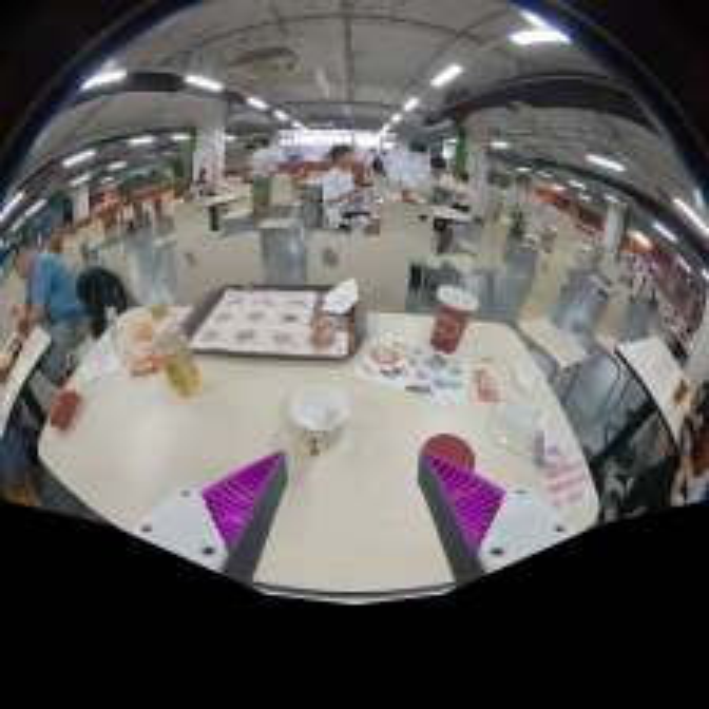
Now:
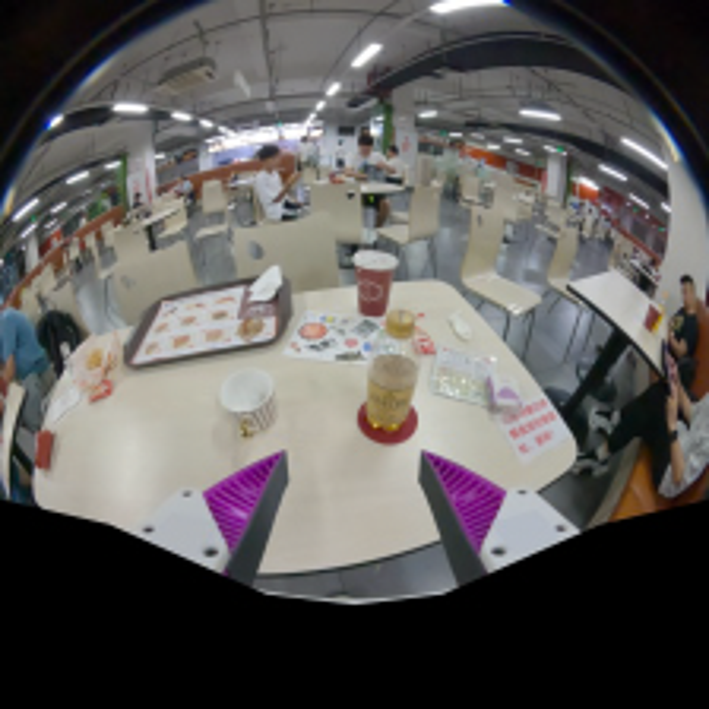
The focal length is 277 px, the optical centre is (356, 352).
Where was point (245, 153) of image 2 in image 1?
[315, 152]
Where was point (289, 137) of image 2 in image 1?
[361, 144]
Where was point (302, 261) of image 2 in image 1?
[374, 278]
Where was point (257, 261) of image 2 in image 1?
[331, 268]
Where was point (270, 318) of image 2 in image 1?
[343, 333]
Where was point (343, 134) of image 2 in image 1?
[415, 150]
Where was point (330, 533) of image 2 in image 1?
[379, 559]
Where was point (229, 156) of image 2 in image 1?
[299, 152]
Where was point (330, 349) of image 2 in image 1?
[401, 378]
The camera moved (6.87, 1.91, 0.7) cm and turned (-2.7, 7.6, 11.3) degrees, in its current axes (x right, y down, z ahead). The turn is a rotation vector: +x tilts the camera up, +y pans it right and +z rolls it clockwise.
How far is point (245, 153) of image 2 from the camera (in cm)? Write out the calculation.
Match in image 1: (315, 152)
Lens distortion: too large to triangulate
Depth by eye ≈ 517.4 cm
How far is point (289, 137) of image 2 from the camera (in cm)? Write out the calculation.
Match in image 1: (361, 144)
Lens distortion: too large to triangulate
Depth by eye ≈ 527.9 cm
